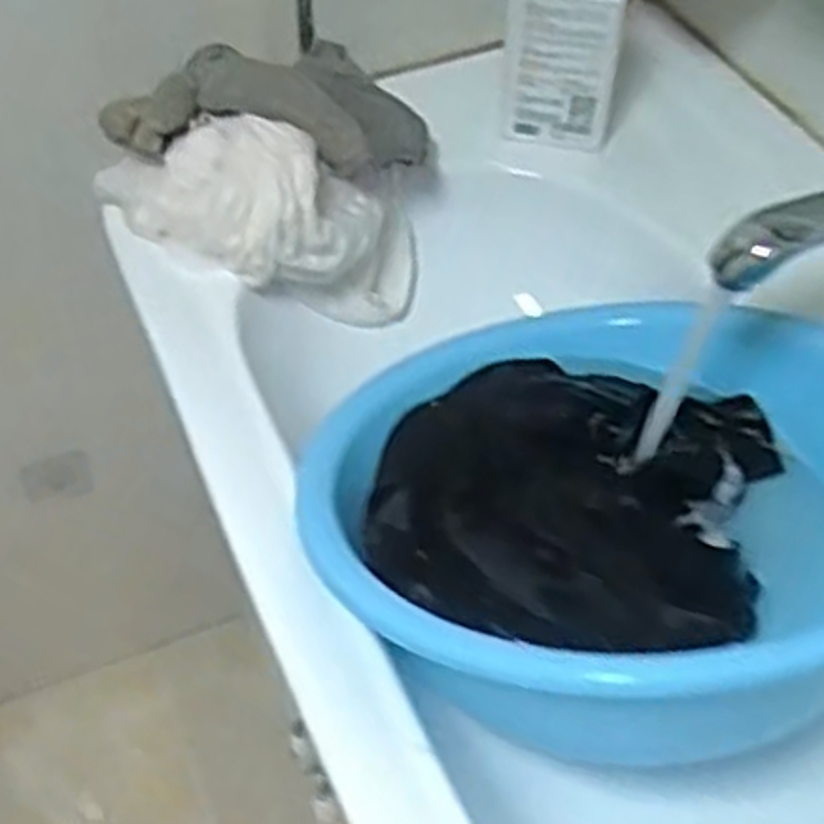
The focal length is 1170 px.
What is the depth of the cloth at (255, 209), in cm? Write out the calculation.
Edge pixels: (95, 174), (408, 311)
Physical span ~ 23.3 cm
Span in the image = sqrt((408 - 95)**2 + (311 - 174)**2) = 342 px
Depth = focal length * physical span / span in the image = 1170 * 23.3 / 342 = 79.7 cm
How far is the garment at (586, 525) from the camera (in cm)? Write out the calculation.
Edge pixels: (377, 469), (785, 469)
Physical span ~ 24.0 cm
Span in the image = 785 - 377 = 408 px
Depth = focal length * physical span / span in the image = 1170 * 24.0 / 408 = 68.8 cm
